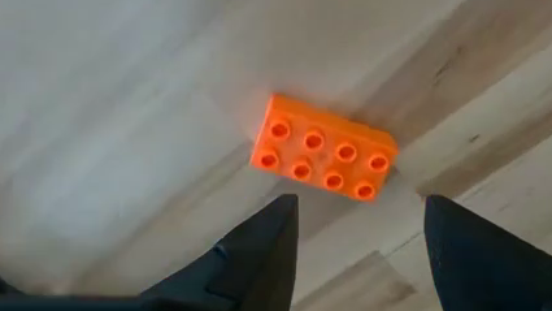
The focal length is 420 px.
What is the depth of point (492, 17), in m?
0.19
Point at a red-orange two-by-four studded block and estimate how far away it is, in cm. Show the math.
Location: (317, 147)
Edge pixels: (261, 129), (387, 171)
Apparent span = sqrt((387 - 261)^2 + (171 - 129)^2) = 133 px
Actual span ≈ 6.0 cm
Distance = focal length * actual span / apparent span = 420 * 6.0 / 133 = 18.9 cm
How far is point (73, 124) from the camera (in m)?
0.20
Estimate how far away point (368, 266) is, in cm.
24.2
